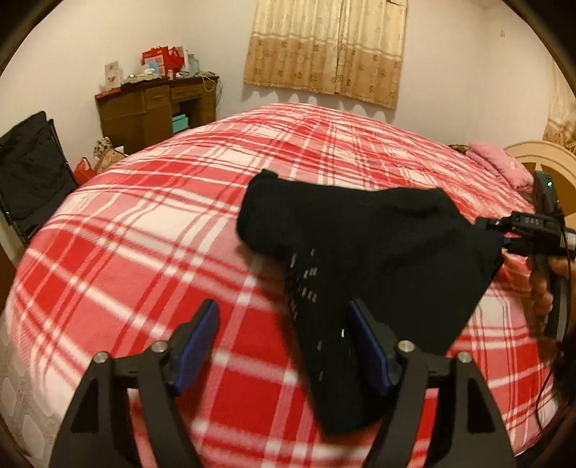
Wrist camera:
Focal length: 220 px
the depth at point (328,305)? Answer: 102 mm
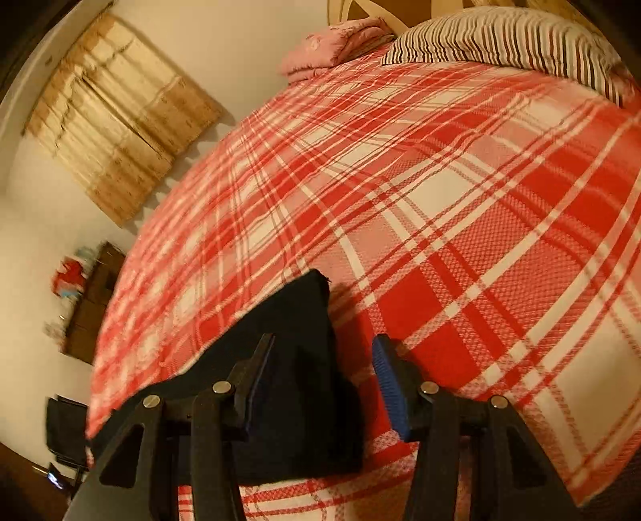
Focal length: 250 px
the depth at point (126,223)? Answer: 1917 mm
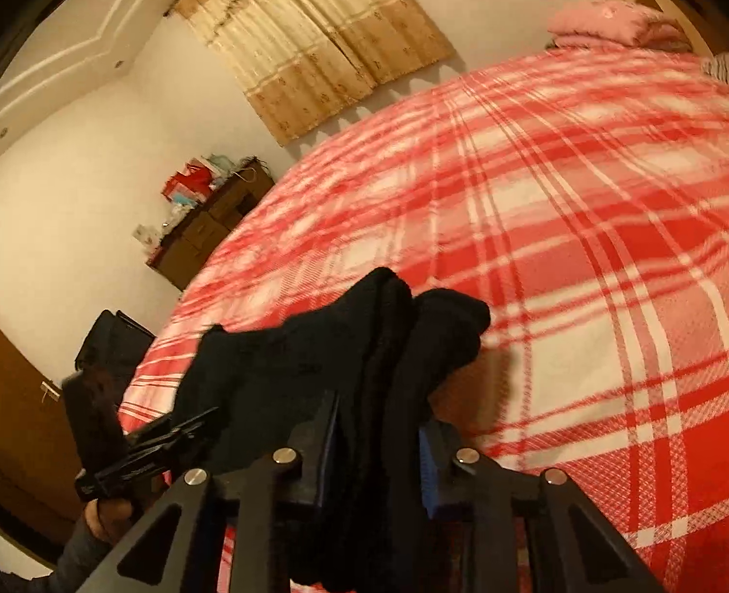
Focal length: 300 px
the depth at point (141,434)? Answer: 205 mm
